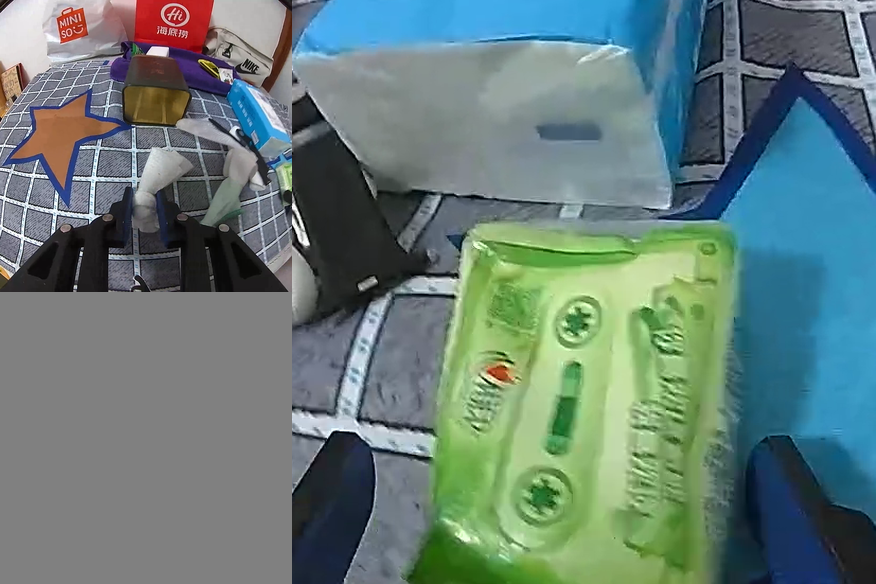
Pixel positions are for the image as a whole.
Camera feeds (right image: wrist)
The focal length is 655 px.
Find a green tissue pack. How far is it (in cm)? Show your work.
Position in the image: (584, 422)
Opposite edges: (437, 392), (731, 434)
Size in pixels = sqrt((731 - 437)^2 + (434 - 392)^2) = 297 px
True size: about 5.2 cm
Depth = focal length * true size / size in pixels = 655 * 5.2 / 297 = 11.5 cm
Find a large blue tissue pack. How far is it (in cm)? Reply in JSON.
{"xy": [536, 0], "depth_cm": 13.1}
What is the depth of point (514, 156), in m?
0.16
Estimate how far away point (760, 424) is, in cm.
12.3
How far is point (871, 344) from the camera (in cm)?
12.5
